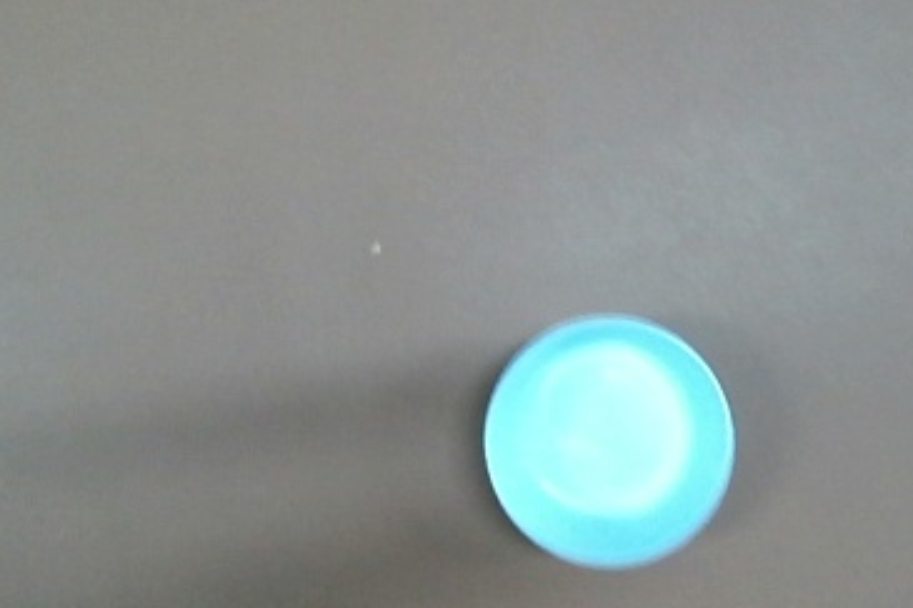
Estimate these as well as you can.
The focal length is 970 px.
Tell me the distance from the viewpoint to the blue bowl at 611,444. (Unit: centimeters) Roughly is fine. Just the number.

51

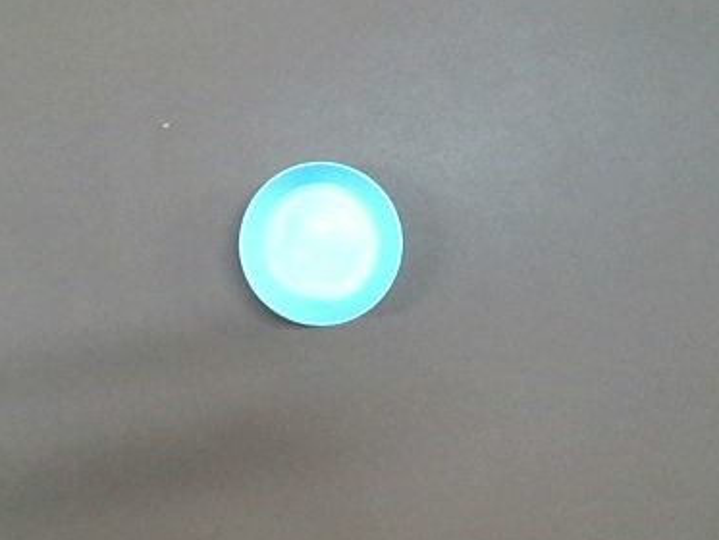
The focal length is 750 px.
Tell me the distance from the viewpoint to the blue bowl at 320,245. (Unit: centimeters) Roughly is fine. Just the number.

59

